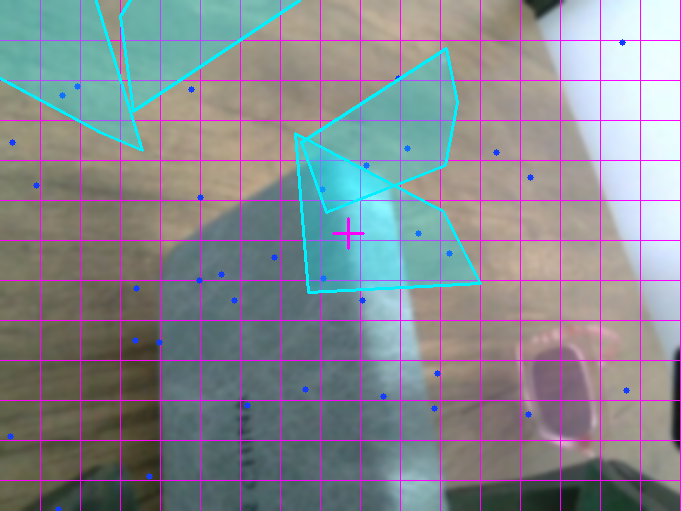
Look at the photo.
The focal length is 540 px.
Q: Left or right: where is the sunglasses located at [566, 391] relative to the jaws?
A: Right
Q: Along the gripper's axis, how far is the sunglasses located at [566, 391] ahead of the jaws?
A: 0.175 meters
